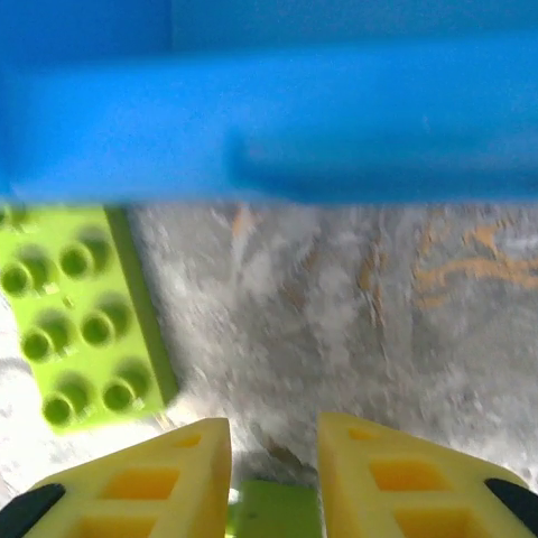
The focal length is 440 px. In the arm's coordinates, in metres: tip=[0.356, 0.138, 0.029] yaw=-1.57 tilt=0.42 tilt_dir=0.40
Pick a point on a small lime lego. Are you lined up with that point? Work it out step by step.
Small lime lego: pixel (270, 511)
Going straight down, the gripper lands at: (284, 408)
Error right in the image ~ -0.002 m
Error up in the image ~ -0.020 m
Image right, in the arm's axes = (cos(yaw), sin(yaw)) = (cos(-1.57), sin(-1.57)) = (0.001, -1.000)
Image up, in the arm's axes = (-sin(yaw), cos(yaw)) = (1.000, 0.001)
Move = error right * image right + error up * image up = -0.002 * (0.001, -1.000) + (-0.020) * (1.000, 0.001) = (-0.020, 0.002) m
Goal = tip + move = (0.356, 0.138) + (-0.020, 0.002) = (0.336, 0.140) m
Distance to move = sqrt((-0.020)**2 + 0.002**2) = 0.02010 m
Lined up (within 0.02 m)? 0.02010 >= 0.02, so no
